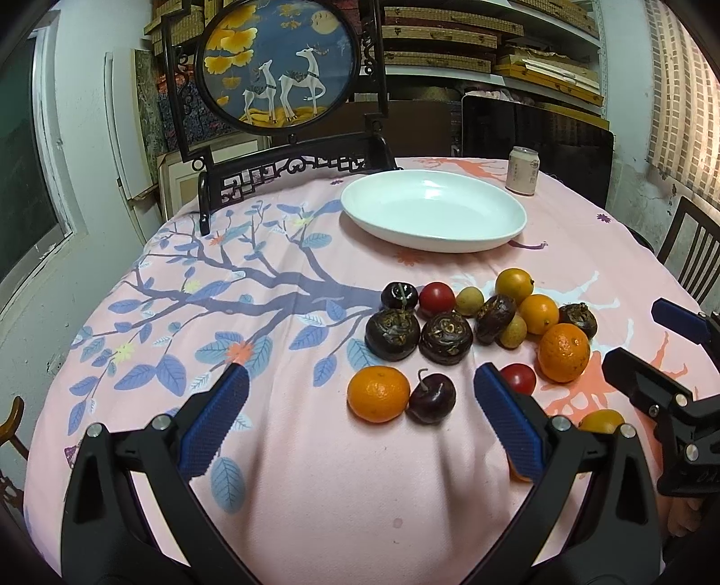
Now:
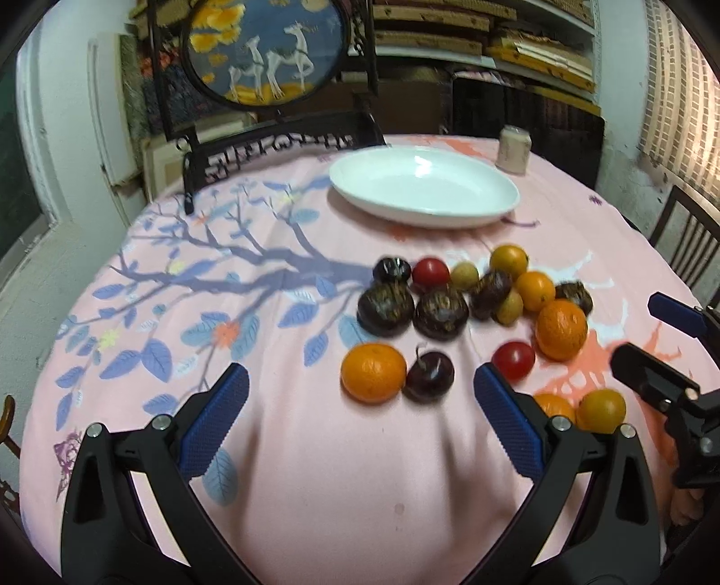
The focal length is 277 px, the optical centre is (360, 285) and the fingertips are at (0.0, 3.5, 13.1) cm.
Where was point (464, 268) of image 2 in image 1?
[469, 293]
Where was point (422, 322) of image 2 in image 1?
[427, 346]
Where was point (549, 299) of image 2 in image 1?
[552, 322]
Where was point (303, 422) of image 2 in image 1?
[308, 441]
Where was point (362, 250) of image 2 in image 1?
[372, 275]
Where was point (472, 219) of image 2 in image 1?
[480, 243]
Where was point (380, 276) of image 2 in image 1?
[388, 300]
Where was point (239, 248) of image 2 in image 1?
[253, 270]
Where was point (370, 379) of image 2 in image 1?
[374, 401]
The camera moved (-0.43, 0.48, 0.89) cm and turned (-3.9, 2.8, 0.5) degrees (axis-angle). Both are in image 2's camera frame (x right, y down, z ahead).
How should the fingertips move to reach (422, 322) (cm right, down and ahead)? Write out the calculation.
In image 1: (427, 346)
Lens distortion: too large to triangulate
Depth by eye ≈ 18.9 cm
Right of the camera ≈ 4.4 cm
Down from the camera ≈ 2.5 cm
From the fingertips = (right, down, depth) − fingertips = (4.4, 2.5, 18.9) − (0.0, 3.5, 13.1) = (4.4, -1.0, 5.8) cm
If I closed now, would that point be between the fingertips? no
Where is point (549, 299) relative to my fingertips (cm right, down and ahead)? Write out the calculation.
In image 1: (552, 322)
Lens distortion: too large to triangulate
Depth by eye ≈ 18.0 cm
Right of the camera ≈ 14.8 cm
Down from the camera ≈ 1.0 cm
From the fingertips = (right, down, depth) − fingertips = (14.8, 1.0, 18.0) − (0.0, 3.5, 13.1) = (14.8, -2.5, 4.9) cm
If I closed now, would that point be between the fingertips? no
